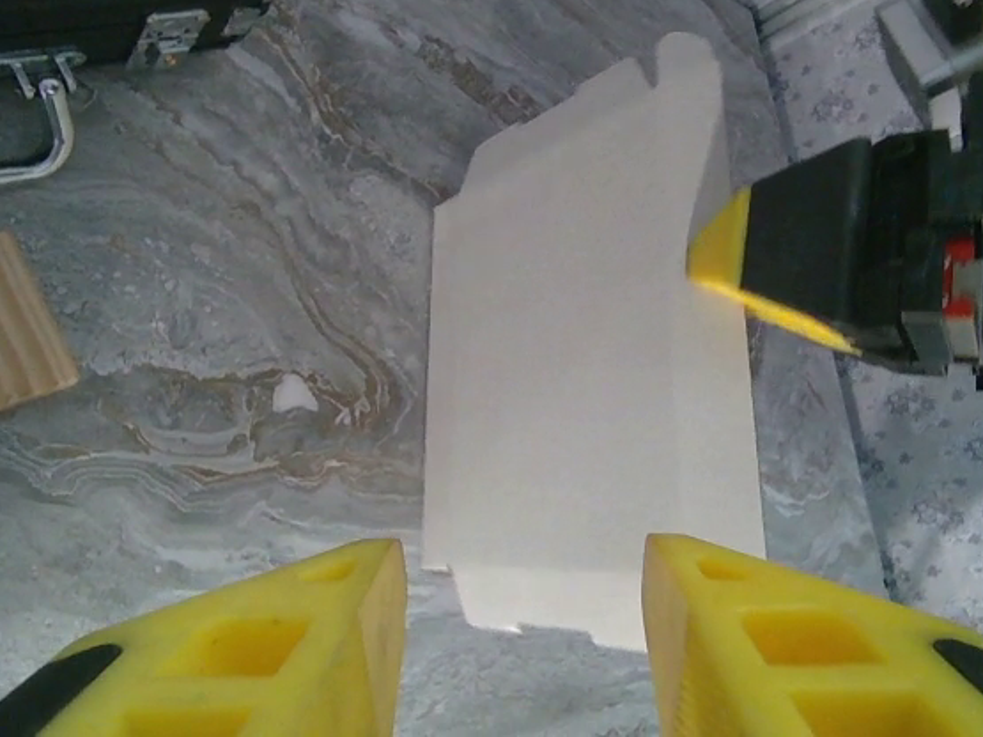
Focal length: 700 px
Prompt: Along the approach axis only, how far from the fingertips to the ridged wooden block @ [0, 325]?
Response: ~14.5 cm

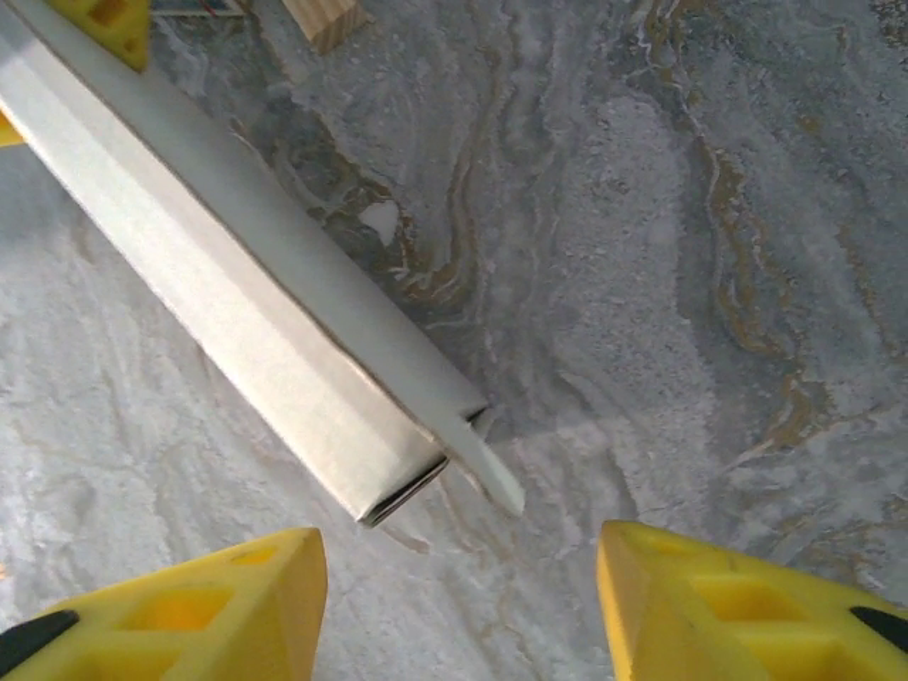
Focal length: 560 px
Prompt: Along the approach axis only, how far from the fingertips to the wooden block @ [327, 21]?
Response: ~23.1 cm

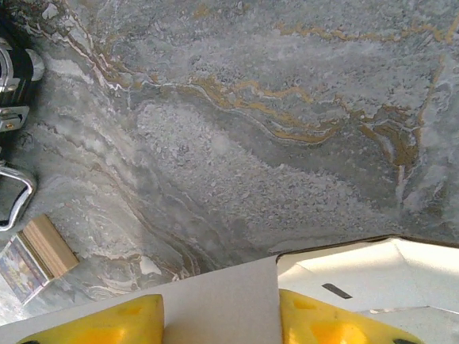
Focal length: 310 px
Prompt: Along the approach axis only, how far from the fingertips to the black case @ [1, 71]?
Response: ~14.8 cm

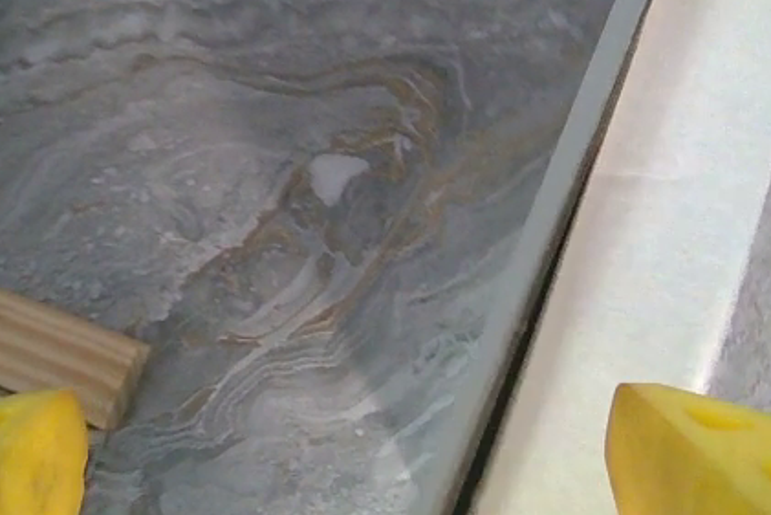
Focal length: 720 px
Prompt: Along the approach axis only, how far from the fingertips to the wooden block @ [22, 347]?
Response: ~12.2 cm

